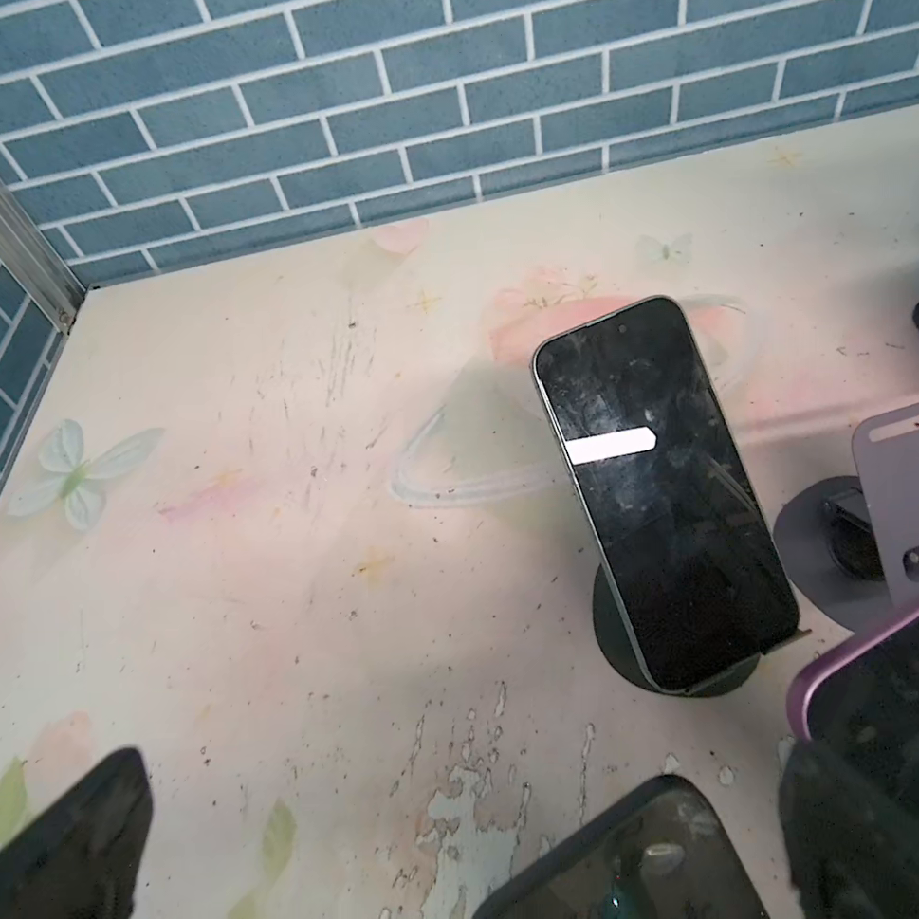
To bring the dark phone near (x=695, y=577) to the middle of the view, should the viewport pan right or left?
=> right
If both were the same real size, which would look smaller in the photo: the purple-cased phone near (x=854, y=648) or the dark phone near (x=695, y=577)?
=> the dark phone
To slip past the purple-cased phone near (x=854, y=648) without contact, should the gripper travel along the left or right part of the frame?
=> left
If the purple-cased phone near (x=854, y=648) were perfectly sharp in this shot, would any blur on the dark phone near (x=695, y=577) come from it being in front of the focus or behind the focus?
=> behind the focus
